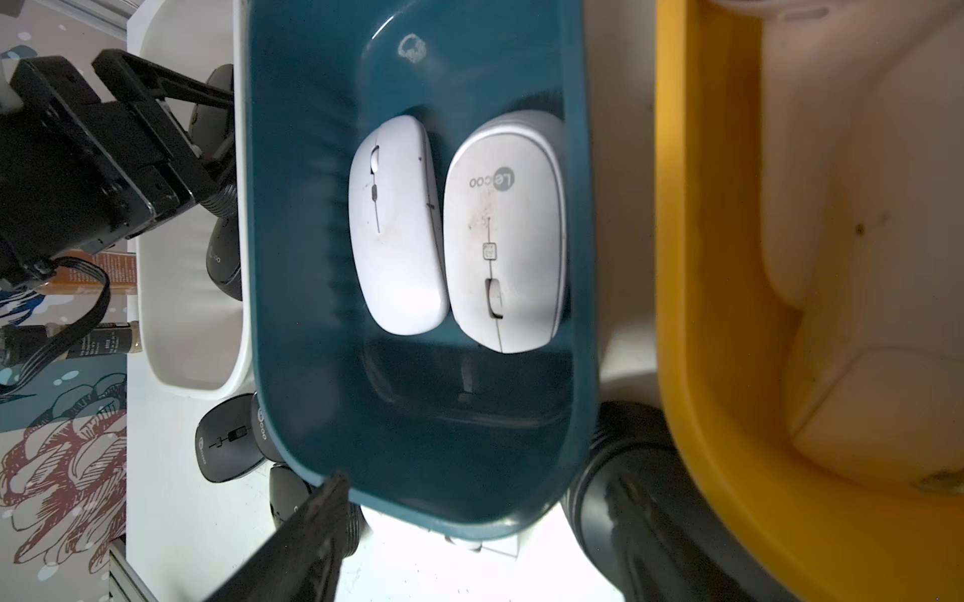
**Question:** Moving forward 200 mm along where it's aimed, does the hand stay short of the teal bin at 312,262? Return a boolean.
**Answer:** False

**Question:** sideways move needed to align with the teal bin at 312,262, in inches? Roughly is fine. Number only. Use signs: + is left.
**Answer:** 4

